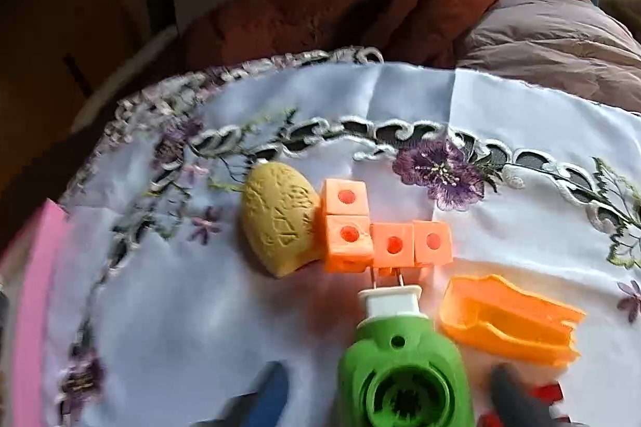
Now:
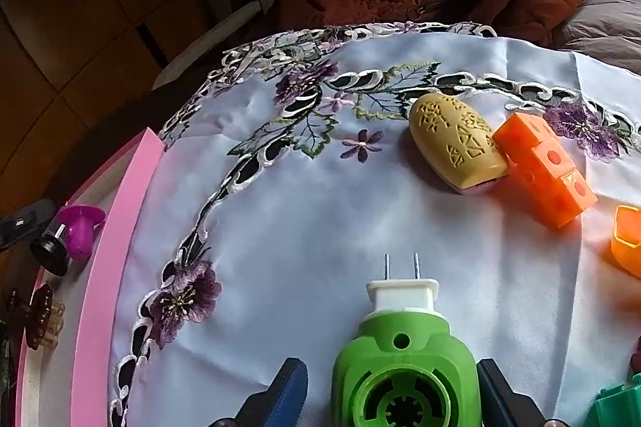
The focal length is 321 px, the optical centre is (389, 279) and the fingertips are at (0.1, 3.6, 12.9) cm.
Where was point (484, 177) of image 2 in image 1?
[301, 261]
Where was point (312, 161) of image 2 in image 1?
[166, 245]
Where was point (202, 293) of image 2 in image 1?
[94, 378]
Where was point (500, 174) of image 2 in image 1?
[319, 256]
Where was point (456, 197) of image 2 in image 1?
[280, 282]
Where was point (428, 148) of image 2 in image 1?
[251, 233]
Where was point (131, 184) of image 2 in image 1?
[40, 259]
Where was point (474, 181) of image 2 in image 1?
[291, 267]
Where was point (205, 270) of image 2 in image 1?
[94, 357]
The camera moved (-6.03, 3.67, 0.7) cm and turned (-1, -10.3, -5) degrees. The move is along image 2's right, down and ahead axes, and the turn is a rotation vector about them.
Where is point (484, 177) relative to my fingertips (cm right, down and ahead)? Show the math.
Same point in image 1: (301, 261)
Lens distortion: too large to triangulate
Estimated depth ≈ 14.5 cm
Right of the camera ≈ 4.6 cm
Down from the camera ≈ -5.0 cm
Offset = (right, down, depth) - fingertips = (4.6, -5.0, 14.5) - (0.1, 3.6, 12.9) = (4.5, -8.6, 1.6) cm
Would the fingertips close on that exact spot? no
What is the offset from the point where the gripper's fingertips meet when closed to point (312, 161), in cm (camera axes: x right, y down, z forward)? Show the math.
Same point in image 1: (166, 245)
Lens distortion: large, but it has little effect on this depth
Corrected for the turn = (166, 245) rotated by (1, 10.3, 5) degrees = (246, 228)
Disparity in y = 228 - 161 = 67 px
Pixels from centre = 228 - 279 = -51 px
Depth = (focal length × move down - pixels from centre × move ahead) / disparity = (321 × 3.67 - (-51) × 0.7) / 67 = (1178.07 - (-35.7)) / 67 = 1213.77 / 67 = 18.1 cm
Right of the camera ≈ -4.7 cm
Down from the camera ≈ -7.2 cm
Offset = (right, down, depth) - fingertips = (-4.7, -7.2, 18.1) - (0.1, 3.6, 12.9) = (-4.8, -10.8, 5.2) cm
Would the fingertips close on that exact spot? no
